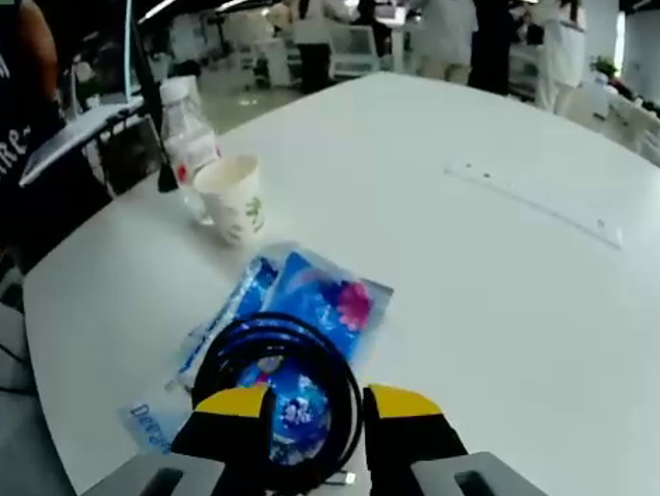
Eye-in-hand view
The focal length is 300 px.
Which object has the greater depth, the surface at (233,94) or the surface at (298,434)? Format: JSON
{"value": "surface at (233,94)"}

Looking at this photo, what's the depth of the white counter located at (548,287) in cm? Format: JSON
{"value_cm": 24.1}

What's the z-distance of the blue packet located at (323,308) from the camera in cm? Format: JSON
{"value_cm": 22.5}

checking depth order, the paper cup located at (232,198) or the surface at (146,196) nearer the camera? Format: JSON
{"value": "paper cup located at (232,198)"}

Tell me how much more distant the surface at (344,11) is than the surface at (246,350). [cm] Format: JSON
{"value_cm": 203.5}

Along the viewing direction, how far away is the surface at (510,186) in cm? Format: JSON
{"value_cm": 37.2}

What's the depth to the surface at (347,76) in cm? Format: JSON
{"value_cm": 246.9}

